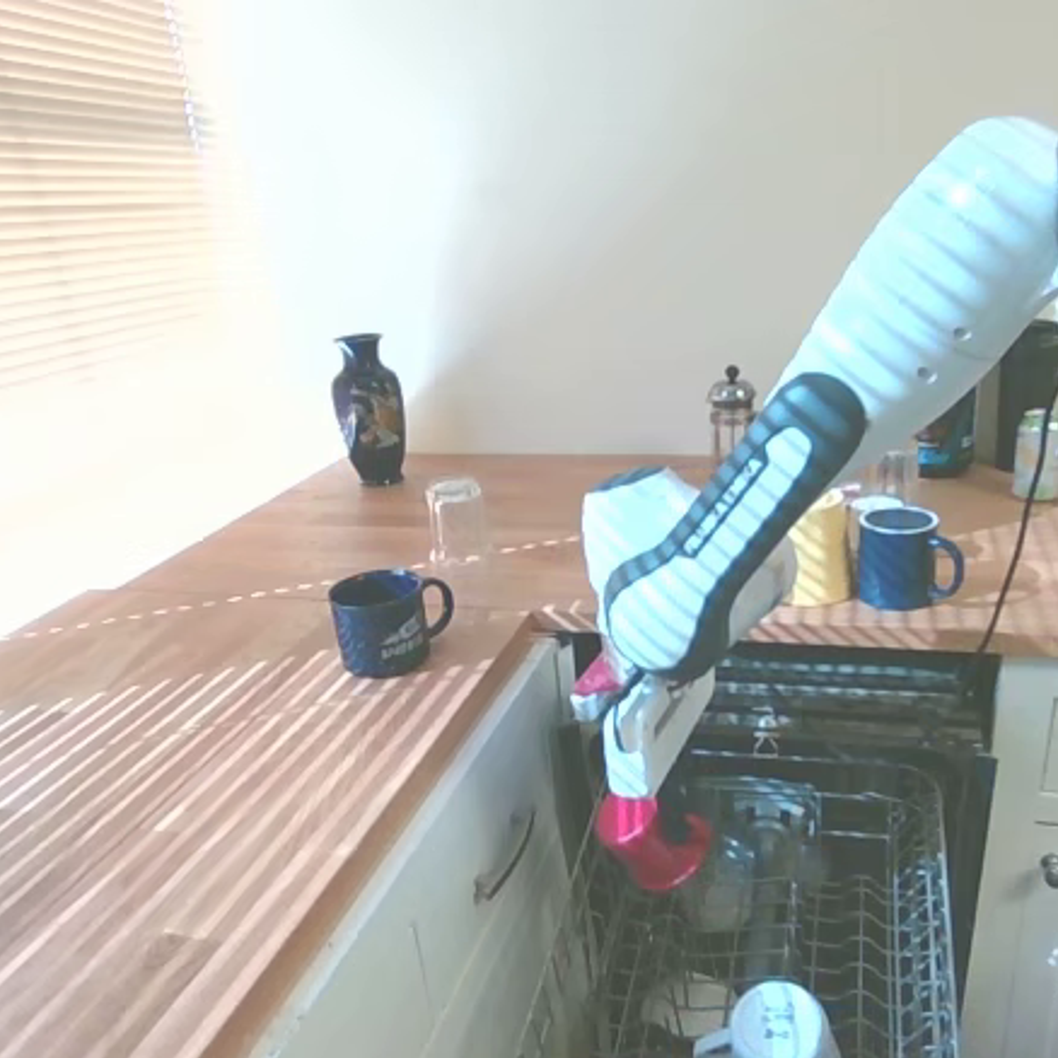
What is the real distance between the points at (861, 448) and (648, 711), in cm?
30.4
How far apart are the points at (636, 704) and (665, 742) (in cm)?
5.3
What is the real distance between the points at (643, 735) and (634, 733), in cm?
1.0
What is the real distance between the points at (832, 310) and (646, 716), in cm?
35.7
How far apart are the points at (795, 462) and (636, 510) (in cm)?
19.3
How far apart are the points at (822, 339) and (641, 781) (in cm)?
38.3
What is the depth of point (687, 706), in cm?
88.6
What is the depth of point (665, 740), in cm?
83.6
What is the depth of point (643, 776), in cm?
79.3
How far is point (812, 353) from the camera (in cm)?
61.0
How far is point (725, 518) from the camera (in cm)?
63.8
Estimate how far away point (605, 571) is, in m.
0.798
